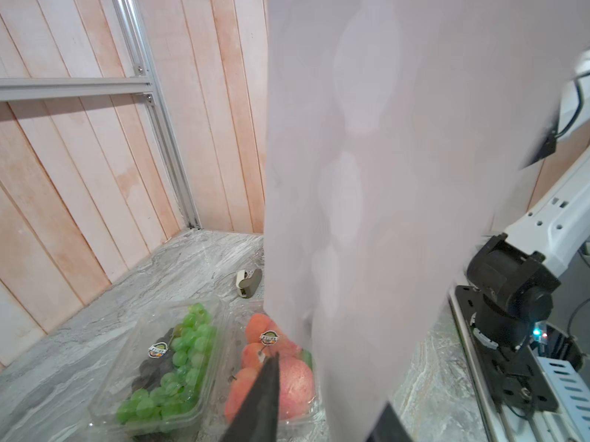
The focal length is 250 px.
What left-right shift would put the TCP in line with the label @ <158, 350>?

The arm's lateral step to align the jaws with the label @ <158, 350> is 7.9 in left.

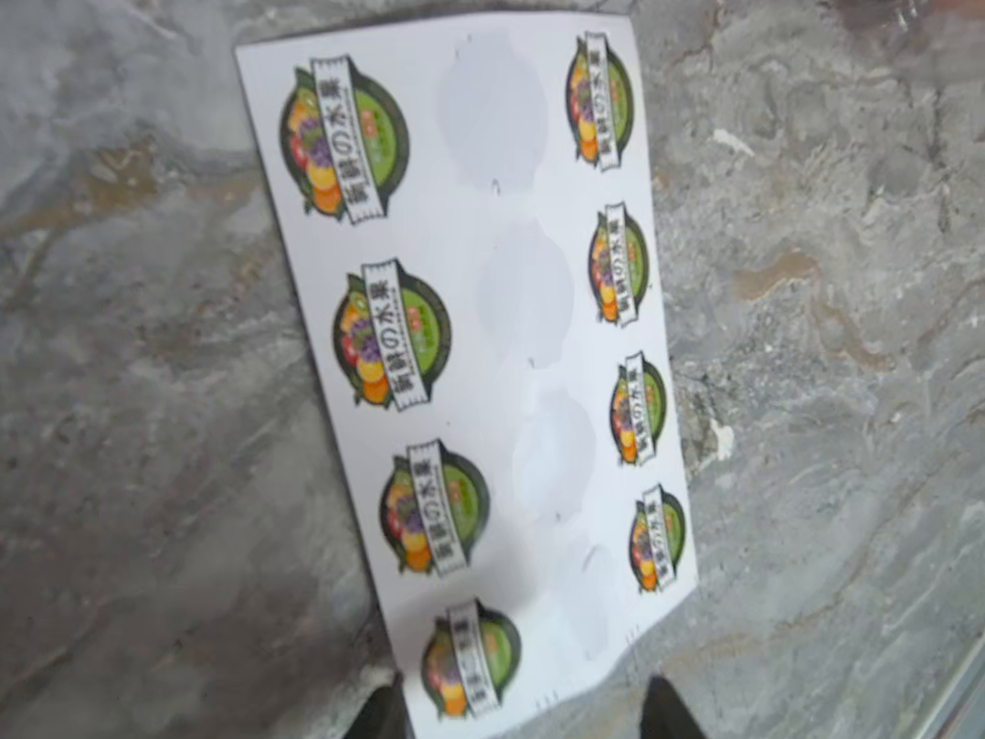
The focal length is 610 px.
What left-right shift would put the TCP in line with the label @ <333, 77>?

The arm's lateral step to align the jaws with the label @ <333, 77> is 1.2 in left.

